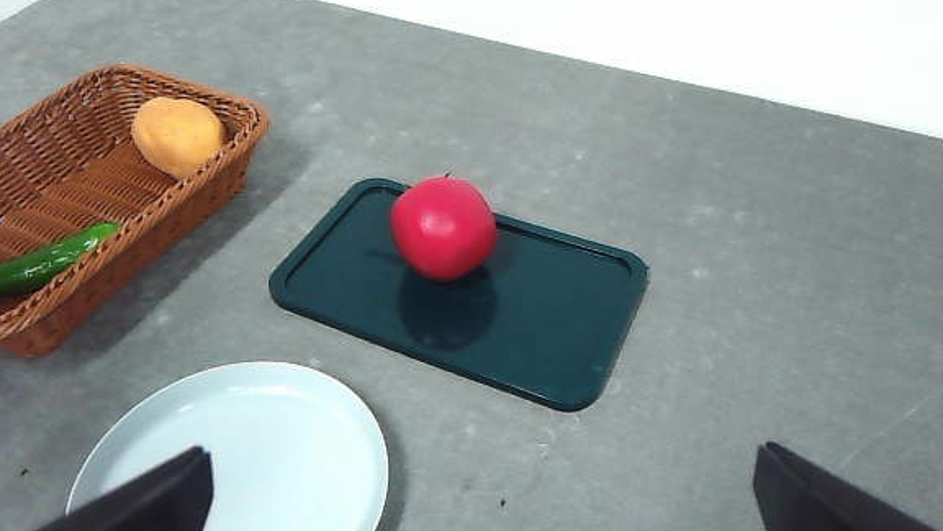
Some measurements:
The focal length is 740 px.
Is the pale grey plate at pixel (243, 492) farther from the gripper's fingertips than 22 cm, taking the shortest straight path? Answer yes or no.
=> Yes.
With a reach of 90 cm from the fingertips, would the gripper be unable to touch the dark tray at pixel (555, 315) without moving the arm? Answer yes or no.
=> No.
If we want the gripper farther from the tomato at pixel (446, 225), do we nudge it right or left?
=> Right.
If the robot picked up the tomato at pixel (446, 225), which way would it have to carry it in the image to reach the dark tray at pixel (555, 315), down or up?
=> Down.
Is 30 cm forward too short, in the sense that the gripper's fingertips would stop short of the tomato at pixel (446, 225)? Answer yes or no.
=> Yes.
